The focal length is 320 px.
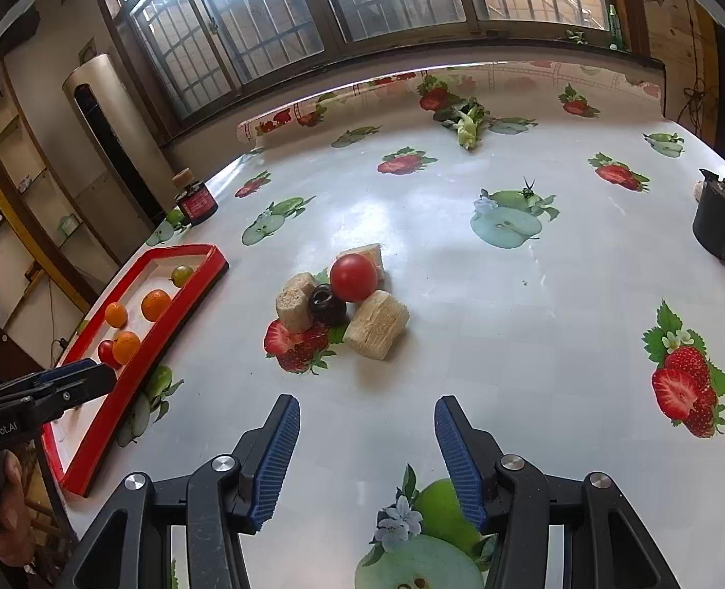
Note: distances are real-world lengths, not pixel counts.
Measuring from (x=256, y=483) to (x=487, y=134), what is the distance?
46.2 cm

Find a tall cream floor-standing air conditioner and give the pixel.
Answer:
(99,120)

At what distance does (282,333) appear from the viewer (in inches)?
9.08

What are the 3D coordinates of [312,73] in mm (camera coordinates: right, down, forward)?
(-227, -1026, 1187)

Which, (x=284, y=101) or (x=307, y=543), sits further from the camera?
(x=284, y=101)

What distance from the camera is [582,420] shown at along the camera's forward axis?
0.405 ft

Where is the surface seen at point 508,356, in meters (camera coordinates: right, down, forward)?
(0.083, 0.034, 0.164)

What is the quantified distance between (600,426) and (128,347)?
15.18 inches

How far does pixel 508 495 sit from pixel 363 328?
12.6 centimetres

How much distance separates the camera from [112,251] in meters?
1.655

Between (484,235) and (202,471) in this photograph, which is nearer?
(202,471)

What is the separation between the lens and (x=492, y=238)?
0.767ft

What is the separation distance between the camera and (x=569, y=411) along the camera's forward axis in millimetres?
129

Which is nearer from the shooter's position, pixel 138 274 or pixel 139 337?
pixel 139 337

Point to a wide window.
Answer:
[357, 13]

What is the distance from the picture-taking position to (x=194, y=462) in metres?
0.172

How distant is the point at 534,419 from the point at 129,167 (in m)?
2.176

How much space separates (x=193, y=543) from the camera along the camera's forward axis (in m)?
0.042

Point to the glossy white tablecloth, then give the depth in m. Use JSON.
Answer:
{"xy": [536, 326], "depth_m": 0.170}

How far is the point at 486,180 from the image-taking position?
295mm
